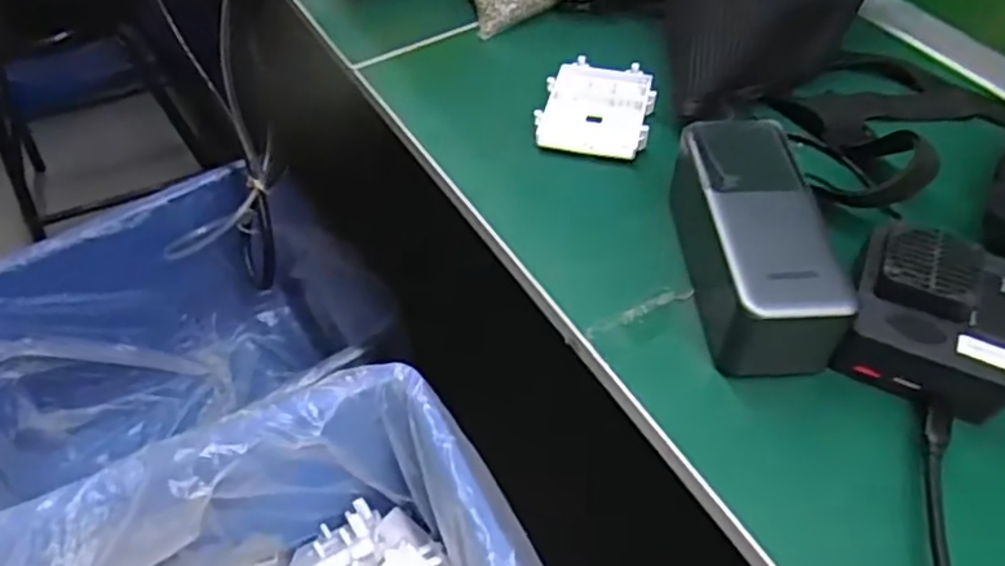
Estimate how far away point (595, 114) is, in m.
0.466
